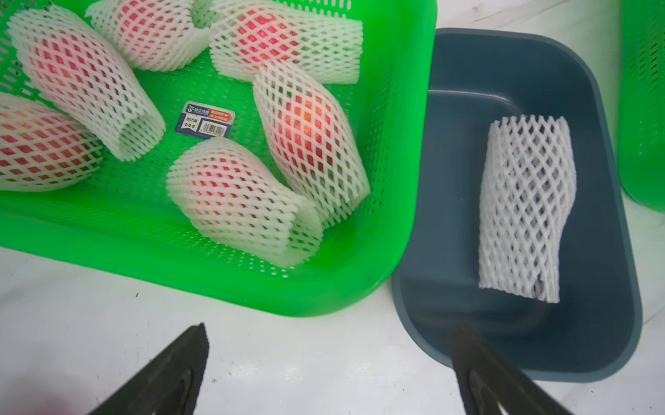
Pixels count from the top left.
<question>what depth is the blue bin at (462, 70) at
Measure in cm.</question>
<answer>Roughly 24.1 centimeters from the viewpoint.</answer>
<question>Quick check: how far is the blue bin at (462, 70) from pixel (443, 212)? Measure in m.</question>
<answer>approx 0.128 meters</answer>
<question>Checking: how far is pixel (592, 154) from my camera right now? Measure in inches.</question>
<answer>I'd say 7.9 inches.</answer>
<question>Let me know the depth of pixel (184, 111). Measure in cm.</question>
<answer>About 25.5 centimeters from the camera.</answer>
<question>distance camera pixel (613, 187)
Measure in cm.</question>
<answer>It's roughly 18.6 centimeters from the lens.</answer>
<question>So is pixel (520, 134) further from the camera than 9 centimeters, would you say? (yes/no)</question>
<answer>Yes</answer>
